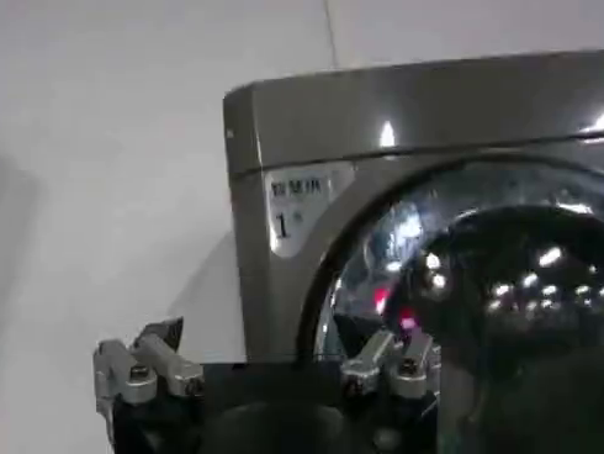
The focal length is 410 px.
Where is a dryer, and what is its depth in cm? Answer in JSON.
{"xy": [434, 180], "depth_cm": 55.1}
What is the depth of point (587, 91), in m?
0.589
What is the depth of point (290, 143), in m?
0.584
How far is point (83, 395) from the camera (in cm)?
135.0
